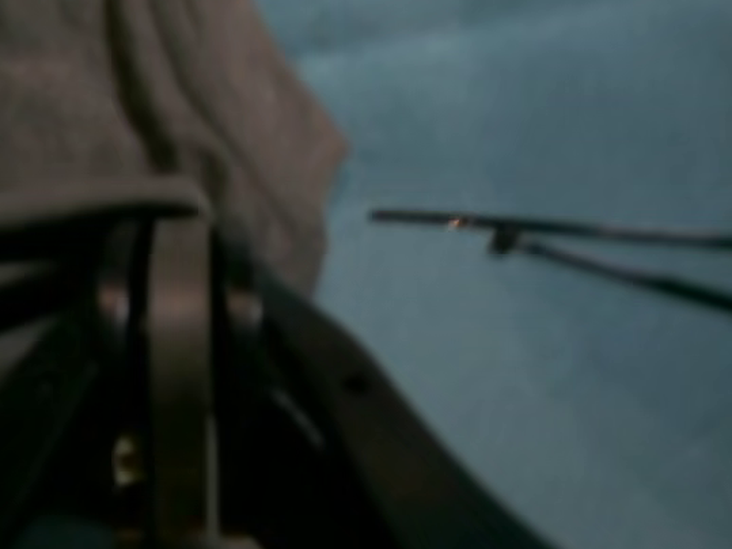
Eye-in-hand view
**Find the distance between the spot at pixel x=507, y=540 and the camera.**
6.4 cm.

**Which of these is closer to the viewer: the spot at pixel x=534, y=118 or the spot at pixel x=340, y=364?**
The spot at pixel x=340, y=364.

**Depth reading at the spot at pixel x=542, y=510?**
19.3 cm.

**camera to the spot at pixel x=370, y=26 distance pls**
19.9 cm.

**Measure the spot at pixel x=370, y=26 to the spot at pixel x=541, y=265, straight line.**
7.5 cm.

